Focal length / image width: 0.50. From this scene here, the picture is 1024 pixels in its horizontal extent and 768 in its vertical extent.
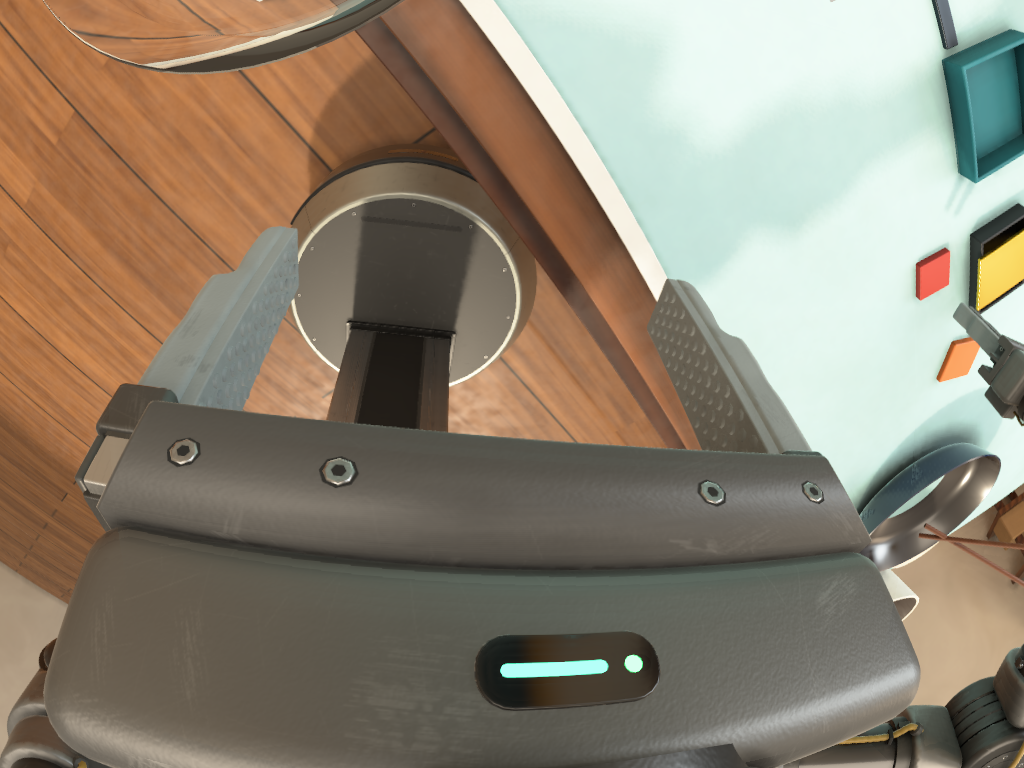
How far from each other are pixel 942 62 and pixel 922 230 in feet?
0.648

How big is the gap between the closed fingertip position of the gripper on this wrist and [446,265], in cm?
84.3

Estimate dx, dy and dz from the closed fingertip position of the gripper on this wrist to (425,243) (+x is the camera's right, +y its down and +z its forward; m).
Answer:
(-0.153, -0.231, 0.777)

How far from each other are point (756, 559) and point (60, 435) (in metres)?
2.360

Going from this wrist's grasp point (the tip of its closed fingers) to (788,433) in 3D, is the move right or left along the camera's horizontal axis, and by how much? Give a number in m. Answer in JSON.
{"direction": "right", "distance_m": 0.070}

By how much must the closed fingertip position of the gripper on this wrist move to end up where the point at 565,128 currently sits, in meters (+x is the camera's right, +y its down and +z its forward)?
(0.050, -0.169, 0.218)

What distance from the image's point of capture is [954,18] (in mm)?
274

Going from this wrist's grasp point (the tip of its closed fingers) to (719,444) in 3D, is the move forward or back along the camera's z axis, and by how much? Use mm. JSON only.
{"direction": "back", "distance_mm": 33}

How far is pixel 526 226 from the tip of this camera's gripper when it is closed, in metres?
0.359

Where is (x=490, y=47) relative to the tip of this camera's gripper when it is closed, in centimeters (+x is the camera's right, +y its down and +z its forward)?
(-0.8, -22.2, 18.1)

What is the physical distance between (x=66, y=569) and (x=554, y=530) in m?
3.777

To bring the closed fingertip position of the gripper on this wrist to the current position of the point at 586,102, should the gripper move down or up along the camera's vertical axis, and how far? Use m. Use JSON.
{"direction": "up", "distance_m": 0.188}

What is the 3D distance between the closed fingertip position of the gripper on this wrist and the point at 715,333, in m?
0.068

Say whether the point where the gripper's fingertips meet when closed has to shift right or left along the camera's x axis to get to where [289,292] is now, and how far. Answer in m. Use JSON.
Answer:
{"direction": "left", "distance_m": 0.054}

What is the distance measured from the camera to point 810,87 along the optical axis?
1.126 ft

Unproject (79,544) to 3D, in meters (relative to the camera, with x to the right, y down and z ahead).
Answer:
(-2.402, 0.891, 2.042)

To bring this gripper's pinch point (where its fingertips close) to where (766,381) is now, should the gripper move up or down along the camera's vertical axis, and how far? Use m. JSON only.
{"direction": "down", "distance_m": 0.031}

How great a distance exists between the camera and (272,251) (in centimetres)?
12.0

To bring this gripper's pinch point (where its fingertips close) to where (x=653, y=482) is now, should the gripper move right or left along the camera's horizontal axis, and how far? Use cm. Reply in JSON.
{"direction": "right", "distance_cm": 2.8}

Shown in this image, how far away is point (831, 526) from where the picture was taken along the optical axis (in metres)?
0.067
